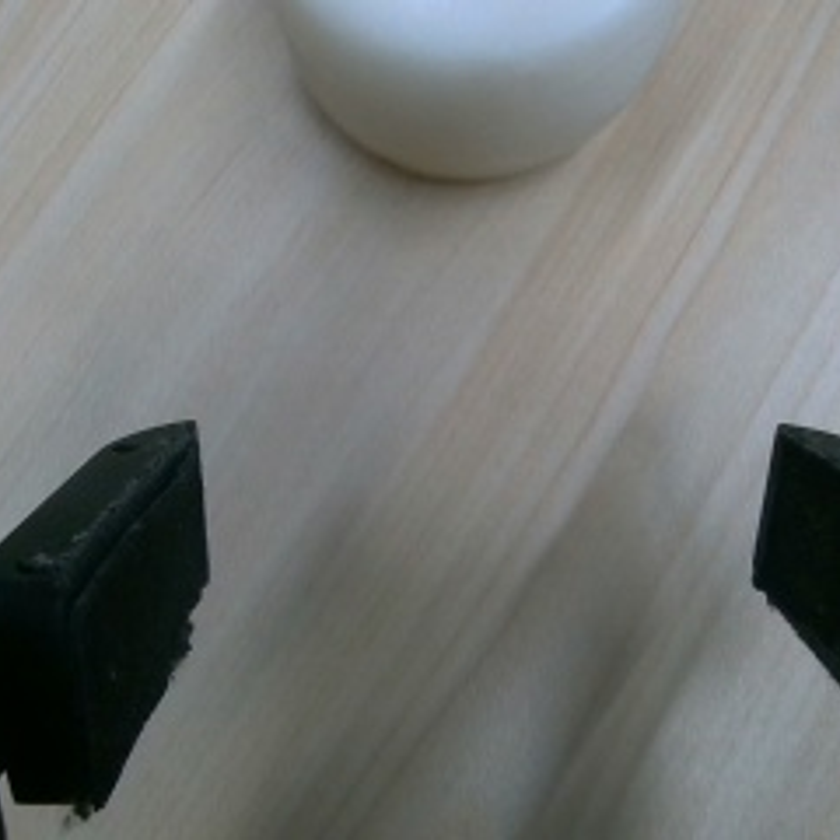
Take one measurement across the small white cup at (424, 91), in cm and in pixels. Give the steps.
Real size ≈ 5.2 cm
Opposite edges: (309, 91), (635, 91)
Size in pixels = 635 - 309 = 326 px
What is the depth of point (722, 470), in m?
0.13
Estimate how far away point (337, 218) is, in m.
0.14
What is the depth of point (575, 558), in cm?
12.7
